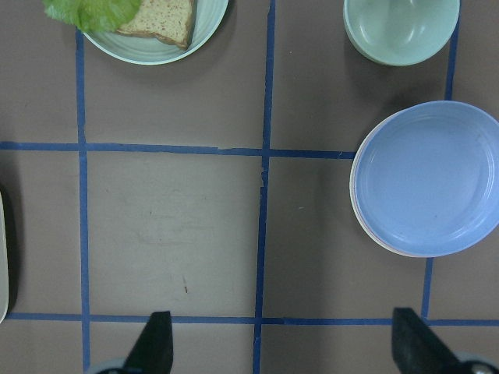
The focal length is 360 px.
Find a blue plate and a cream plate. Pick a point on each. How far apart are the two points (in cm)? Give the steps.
Blue plate: pixel (425, 186), depth ≈ 49.3 cm
Cream plate: pixel (143, 51), depth ≈ 45.5 cm
Gap across the image ≈ 41.1 cm
Depth gap = 49.3 - 45.5 = 3.8 cm
Total distance = √(gap across the image² + depth gap²) = √(41.1² + 3.8²) = 41.3 cm
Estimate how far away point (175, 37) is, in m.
0.438
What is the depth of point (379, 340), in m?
0.530
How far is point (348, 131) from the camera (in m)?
0.487
